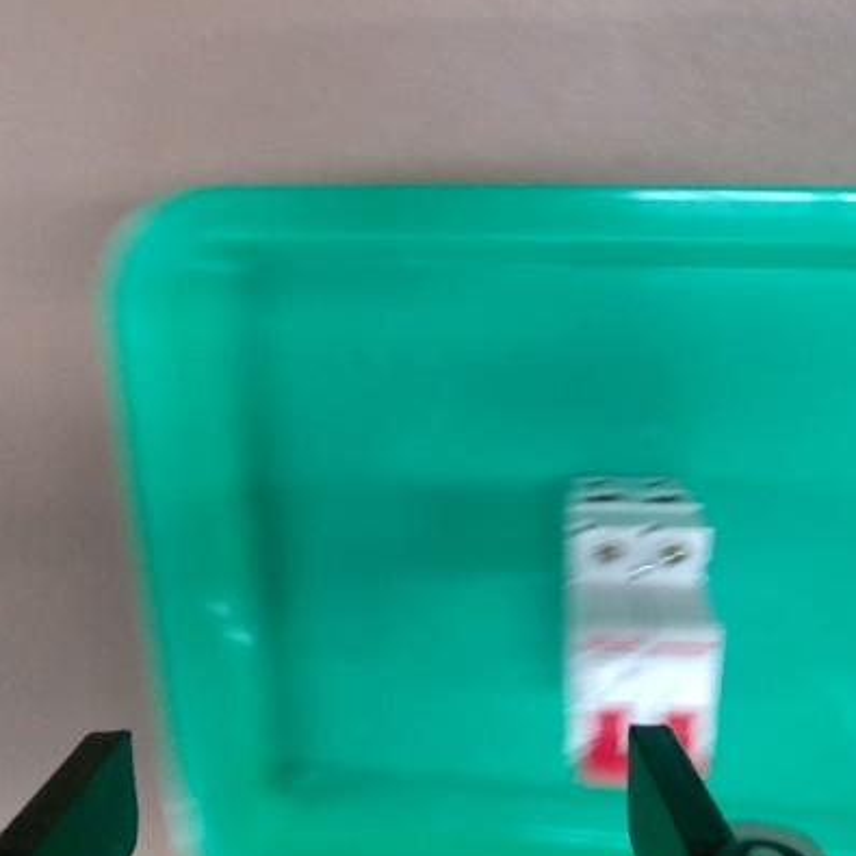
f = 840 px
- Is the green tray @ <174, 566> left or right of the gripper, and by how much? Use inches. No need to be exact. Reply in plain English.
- 3in left, more or less.
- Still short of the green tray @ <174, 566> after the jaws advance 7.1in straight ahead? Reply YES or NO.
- NO
